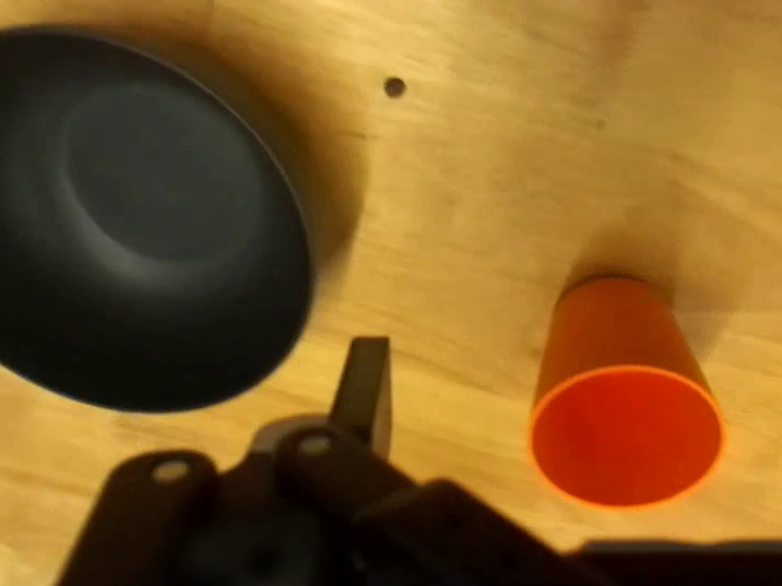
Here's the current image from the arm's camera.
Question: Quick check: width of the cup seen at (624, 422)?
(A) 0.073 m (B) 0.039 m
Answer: (A)

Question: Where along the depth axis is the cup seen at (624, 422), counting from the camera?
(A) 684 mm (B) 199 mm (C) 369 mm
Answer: (C)

